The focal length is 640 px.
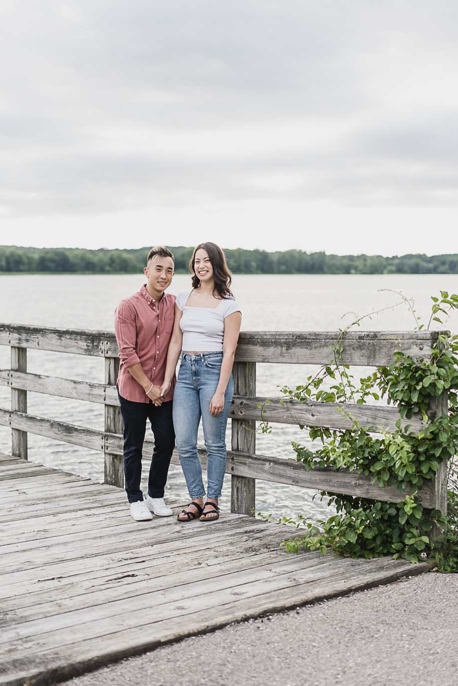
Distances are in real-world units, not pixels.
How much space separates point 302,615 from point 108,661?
906 mm

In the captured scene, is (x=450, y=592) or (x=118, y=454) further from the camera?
(x=118, y=454)

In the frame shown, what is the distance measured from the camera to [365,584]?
320cm

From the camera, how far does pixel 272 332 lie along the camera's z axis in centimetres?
428

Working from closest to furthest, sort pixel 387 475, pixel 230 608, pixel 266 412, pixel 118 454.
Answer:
pixel 230 608 < pixel 387 475 < pixel 266 412 < pixel 118 454

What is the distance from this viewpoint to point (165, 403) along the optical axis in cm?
447

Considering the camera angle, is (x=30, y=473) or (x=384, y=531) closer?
(x=384, y=531)

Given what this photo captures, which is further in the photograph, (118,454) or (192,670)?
(118,454)

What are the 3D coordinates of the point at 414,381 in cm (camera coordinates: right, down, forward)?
(101, 21, 347)

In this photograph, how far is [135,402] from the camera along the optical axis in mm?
4398

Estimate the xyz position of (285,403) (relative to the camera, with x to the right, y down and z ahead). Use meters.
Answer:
(0.37, 0.39, 4.14)

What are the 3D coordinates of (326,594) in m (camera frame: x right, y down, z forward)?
(0.47, 1.21, 3.07)

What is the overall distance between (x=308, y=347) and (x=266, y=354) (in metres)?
0.35

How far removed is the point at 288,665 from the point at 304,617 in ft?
1.47

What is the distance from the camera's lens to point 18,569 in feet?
11.5

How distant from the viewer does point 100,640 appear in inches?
103

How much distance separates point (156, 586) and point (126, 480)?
4.35ft

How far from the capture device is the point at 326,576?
3318 millimetres

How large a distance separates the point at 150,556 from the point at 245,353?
1.48 m

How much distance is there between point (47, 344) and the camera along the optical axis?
581 cm

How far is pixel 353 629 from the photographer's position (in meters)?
2.74

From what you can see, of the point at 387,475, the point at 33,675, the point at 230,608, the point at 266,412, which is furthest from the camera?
the point at 266,412

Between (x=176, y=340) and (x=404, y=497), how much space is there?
1.80 meters
